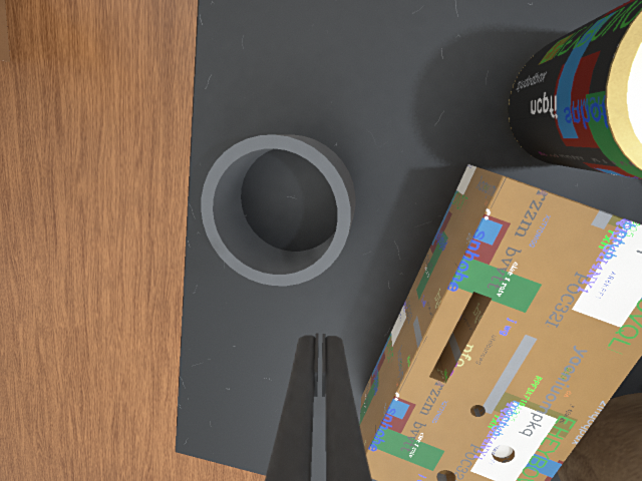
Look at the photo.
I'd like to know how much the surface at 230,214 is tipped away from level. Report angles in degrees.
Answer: 90
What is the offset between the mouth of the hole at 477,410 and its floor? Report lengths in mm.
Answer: 7
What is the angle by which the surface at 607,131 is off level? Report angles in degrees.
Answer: 89
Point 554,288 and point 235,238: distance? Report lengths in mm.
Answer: 185
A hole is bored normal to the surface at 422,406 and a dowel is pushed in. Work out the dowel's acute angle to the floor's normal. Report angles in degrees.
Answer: 0
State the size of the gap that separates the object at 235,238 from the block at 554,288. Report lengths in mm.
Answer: 57
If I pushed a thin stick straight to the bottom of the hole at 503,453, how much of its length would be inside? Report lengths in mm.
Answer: 4
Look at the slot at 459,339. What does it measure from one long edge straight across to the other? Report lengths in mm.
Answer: 10
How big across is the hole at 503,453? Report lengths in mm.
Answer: 13
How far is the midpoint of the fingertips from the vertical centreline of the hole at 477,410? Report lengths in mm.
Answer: 121
